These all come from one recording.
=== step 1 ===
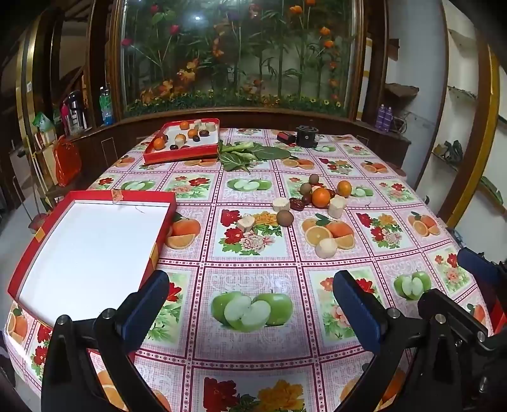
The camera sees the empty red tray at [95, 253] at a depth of 21.5 centimetres.
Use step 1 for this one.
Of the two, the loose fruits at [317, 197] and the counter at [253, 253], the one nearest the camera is the counter.
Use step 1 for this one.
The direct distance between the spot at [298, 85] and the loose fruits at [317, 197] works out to 127.6 centimetres.
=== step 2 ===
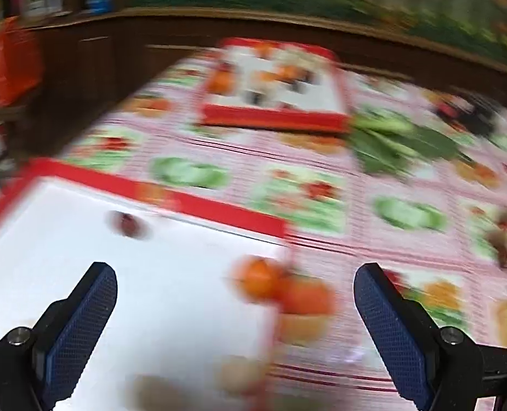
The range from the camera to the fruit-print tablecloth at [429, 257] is 28.8 centimetres.
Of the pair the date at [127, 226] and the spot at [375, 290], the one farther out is the date at [127, 226].
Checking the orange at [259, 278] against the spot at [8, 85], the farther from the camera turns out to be the spot at [8, 85].
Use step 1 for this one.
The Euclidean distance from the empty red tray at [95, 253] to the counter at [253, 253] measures 23.4 centimetres.
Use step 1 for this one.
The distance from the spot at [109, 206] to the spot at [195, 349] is 29.4 centimetres.
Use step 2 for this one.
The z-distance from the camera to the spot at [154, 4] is 116.5 centimetres.
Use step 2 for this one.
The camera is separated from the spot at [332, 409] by 18.9 centimetres.
